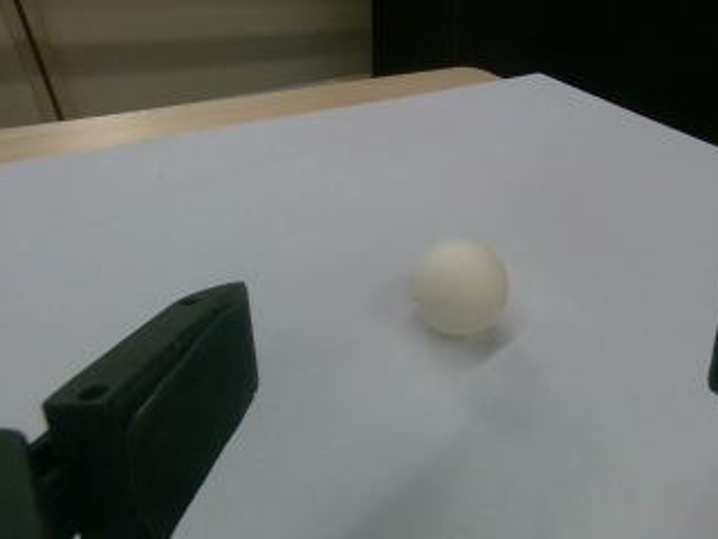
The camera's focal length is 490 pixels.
> the egg at (463, 290), width
Report lengths in cm.
3.8
